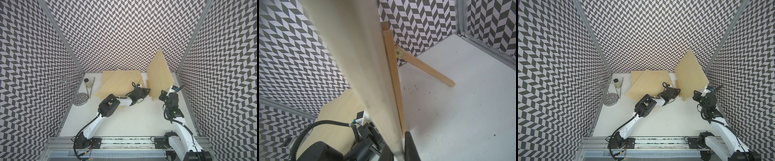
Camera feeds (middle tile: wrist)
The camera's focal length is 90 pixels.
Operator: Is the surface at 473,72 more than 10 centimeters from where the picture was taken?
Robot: yes
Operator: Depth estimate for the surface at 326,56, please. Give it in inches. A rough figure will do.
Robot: Roughly 19 inches.
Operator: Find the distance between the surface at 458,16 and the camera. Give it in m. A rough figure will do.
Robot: It's about 0.44 meters away.
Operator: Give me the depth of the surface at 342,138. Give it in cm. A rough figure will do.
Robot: Its depth is about 36 centimeters.
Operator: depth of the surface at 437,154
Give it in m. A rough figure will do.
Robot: About 0.23 meters.
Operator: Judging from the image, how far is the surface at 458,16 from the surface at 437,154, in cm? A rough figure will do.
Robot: Around 56 centimeters.
